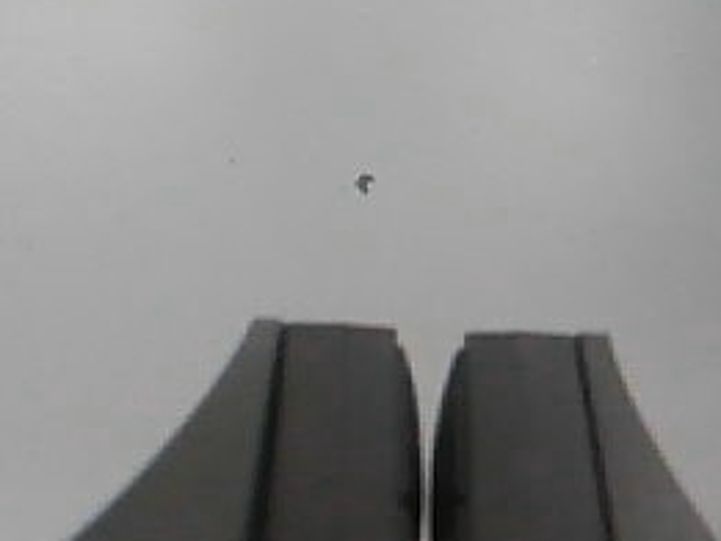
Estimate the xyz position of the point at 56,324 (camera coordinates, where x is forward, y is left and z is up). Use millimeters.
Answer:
(1196, 262, -45)

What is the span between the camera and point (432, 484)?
0.358ft

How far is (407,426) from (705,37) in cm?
148.5

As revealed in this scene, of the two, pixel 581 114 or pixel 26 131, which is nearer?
pixel 26 131

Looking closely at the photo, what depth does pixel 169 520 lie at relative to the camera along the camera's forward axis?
0.323 ft

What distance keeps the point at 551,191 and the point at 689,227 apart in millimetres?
144

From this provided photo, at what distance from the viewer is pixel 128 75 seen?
135.4cm

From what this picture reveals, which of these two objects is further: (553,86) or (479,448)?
(553,86)

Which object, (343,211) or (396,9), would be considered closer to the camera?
(343,211)

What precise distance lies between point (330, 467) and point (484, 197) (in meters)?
1.251

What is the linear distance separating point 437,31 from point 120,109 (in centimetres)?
35.9

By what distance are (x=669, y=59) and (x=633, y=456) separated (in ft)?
4.758

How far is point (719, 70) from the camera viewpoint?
59.14 inches

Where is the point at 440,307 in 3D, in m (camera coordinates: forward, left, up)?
(1.272, -0.074, -0.034)

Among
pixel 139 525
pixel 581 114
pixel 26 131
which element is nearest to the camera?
pixel 139 525

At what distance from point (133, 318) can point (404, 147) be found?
0.331 metres

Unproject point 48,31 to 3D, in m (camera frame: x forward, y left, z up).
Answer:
(1.366, 0.315, 0.241)

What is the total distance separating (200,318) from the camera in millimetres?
1222

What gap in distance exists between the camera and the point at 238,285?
1.247 meters

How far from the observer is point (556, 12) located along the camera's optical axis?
4.944ft

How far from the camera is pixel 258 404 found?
114mm

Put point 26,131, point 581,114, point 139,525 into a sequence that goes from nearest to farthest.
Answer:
point 139,525 < point 26,131 < point 581,114

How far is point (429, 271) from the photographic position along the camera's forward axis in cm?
129.0
